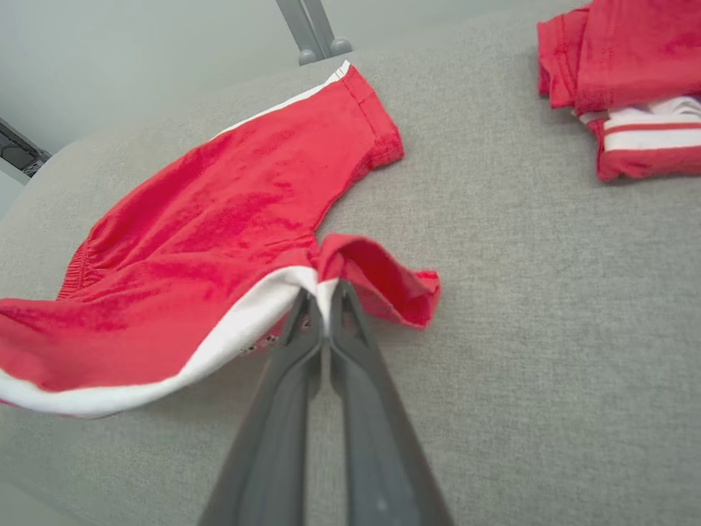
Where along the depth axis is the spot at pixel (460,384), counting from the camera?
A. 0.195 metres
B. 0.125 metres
A. 0.195 metres

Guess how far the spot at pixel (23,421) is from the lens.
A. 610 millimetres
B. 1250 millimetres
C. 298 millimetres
C. 298 millimetres

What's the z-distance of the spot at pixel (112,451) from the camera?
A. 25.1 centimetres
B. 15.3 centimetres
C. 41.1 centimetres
A. 25.1 centimetres

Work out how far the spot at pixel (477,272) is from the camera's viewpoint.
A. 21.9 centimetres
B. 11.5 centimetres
A. 21.9 centimetres

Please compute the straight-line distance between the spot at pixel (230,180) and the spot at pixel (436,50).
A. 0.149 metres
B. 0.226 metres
B. 0.226 metres

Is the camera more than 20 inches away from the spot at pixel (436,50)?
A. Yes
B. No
B. No

